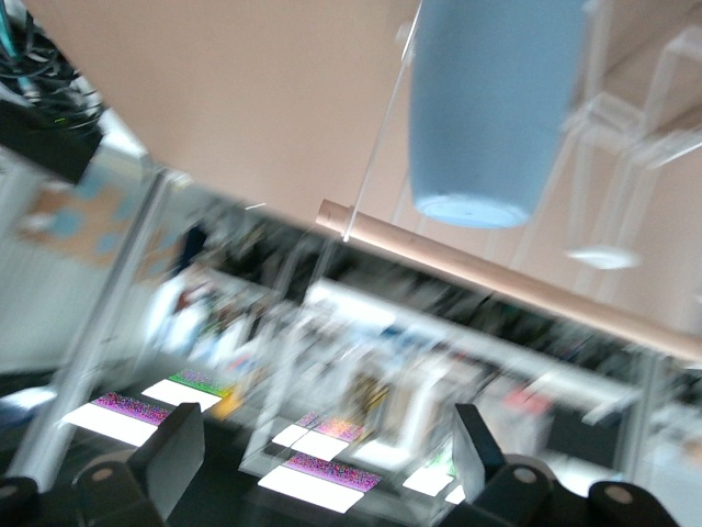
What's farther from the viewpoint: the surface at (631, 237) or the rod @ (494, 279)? The surface at (631, 237), by depth.
